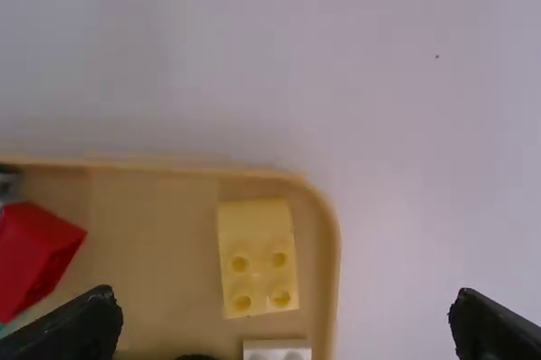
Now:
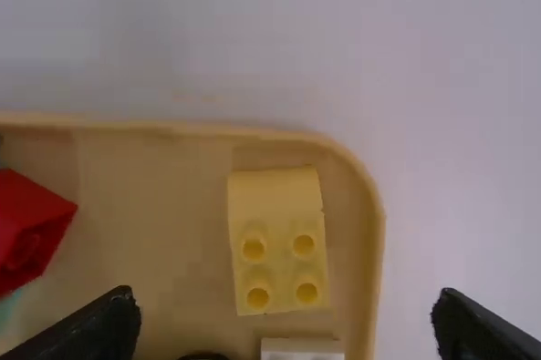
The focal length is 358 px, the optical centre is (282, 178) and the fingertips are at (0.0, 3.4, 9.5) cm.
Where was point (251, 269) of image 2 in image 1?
[237, 280]
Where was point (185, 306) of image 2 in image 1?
[179, 316]
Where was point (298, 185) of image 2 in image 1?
[273, 212]
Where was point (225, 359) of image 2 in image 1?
out of view
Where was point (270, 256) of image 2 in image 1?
[252, 270]
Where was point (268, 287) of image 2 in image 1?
[251, 294]
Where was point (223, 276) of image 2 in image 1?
[211, 290]
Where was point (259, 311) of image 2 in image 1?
[243, 314]
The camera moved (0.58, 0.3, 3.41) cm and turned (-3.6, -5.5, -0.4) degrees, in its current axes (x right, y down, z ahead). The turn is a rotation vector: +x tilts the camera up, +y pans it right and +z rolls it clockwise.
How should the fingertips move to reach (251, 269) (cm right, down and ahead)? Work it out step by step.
Match in image 1: (237, 280)
Lens distortion: small
Without the rotation = (237, 280) rotated by (3.6, 5.5, 0.4) degrees = (271, 255)
Parallax in x = 271 - 251 = 20 px
Pixels from centre = 271 - 282 = -11 px
Depth = (focal length * move right - pixels from centre * move ahead) / parallax = (358 * 0.58 - (-11) * 3.41) / 20 = (207.64 - (-37.51)) / 20 = 245.15 / 20 = 12.3 cm
Right of the camera = (x - centre x) * depth / focal length = (251 - 282) * 12.3 / 358 = -1.1 cm
Down from the camera = (y - centre y) * depth / focal length = (269 - 178) * 12.3 / 358 = 3.1 cm
Offset = (right, down, depth) - fingertips = (-1.1, 3.1, 12.3) - (0.0, 3.4, 9.5) = (-1.1, -0.3, 2.8) cm
Is that point where the fingertips would close? no
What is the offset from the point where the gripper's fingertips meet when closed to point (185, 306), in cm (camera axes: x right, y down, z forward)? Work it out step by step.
Match in image 1: (179, 316)
Lens distortion: small
Without the rotation = (179, 316) rotated by (3.6, 5.5, 0.4) degrees = (216, 287)
Parallax in x = 216 - 185 = 31 px
Pixels from centre = 216 - 282 = -66 px
Depth = (focal length * move right - pixels from centre * move ahead) / parallax = (358 * 0.58 - (-66) * 3.41) / 31 = (207.64 - (-225.06)) / 31 = 432.7 / 31 = 14.0 cm
Right of the camera = (x - centre x) * depth / focal length = (185 - 282) * 14.0 / 358 = -3.8 cm
Down from the camera = (y - centre y) * depth / focal length = (306 - 178) * 14.0 / 358 = 5.0 cm
Offset = (right, down, depth) - fingertips = (-3.8, 5.0, 14.0) - (0.0, 3.4, 9.5) = (-3.8, 1.6, 4.5) cm
Is that point where the fingertips would close? no
